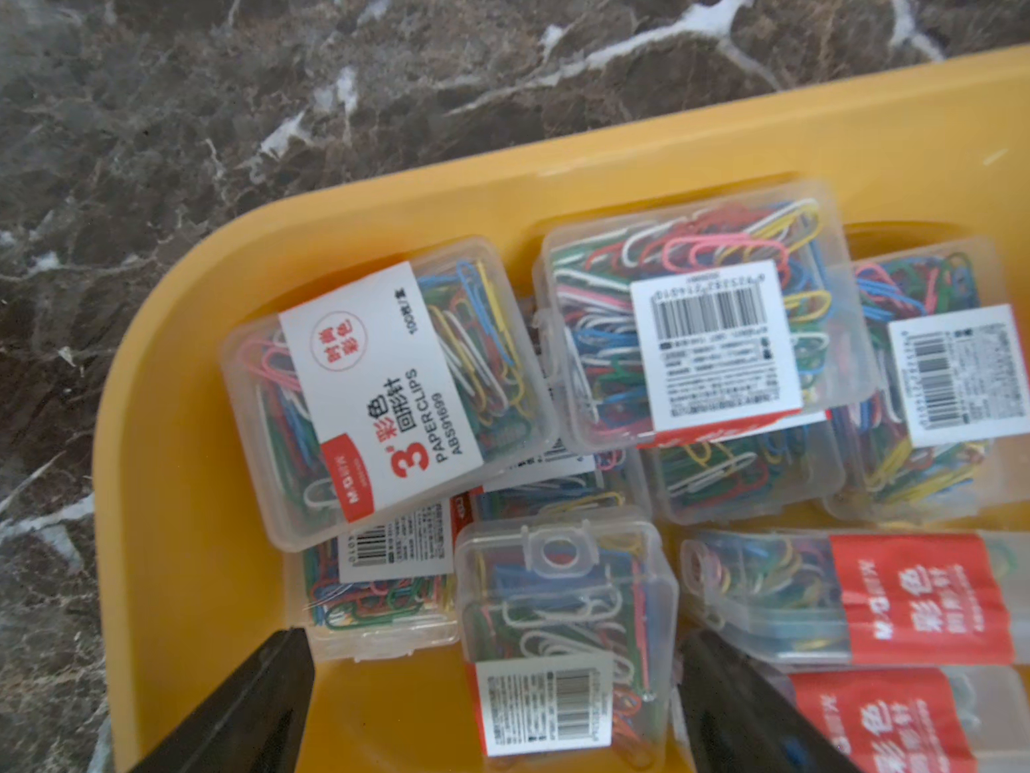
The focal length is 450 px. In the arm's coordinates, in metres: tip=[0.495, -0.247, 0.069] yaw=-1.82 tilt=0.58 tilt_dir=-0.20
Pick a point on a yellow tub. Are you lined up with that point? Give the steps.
Yellow tub: at (992, 145)
Going straight down, the gripper lands at: (494, 635)
Gap right in the picture ≈ 0.117 m
Gap up in the picture ≈ 0.106 m
Picture right, in the arm's axes = (cos(yaw), sin(yaw)) = (cos(-1.82), sin(-1.82)) = (-0.247, -0.969)
Picture up, in the arm's axes = (-sin(yaw), cos(yaw)) = (0.969, -0.247)
Move = gap right * picture right + gap up * picture up = 0.117 * (-0.247, -0.969) + 0.106 * (0.969, -0.247) = (0.074, -0.140) m
Goal = tip + move = (0.495, -0.247) + (0.074, -0.140) = (0.569, -0.387) m
Length of the move = sqrt(0.074^2 + (-0.140)^2) = 0.158 m
Lined up (within 0.02 m)? 0.158 >= 0.02, so no
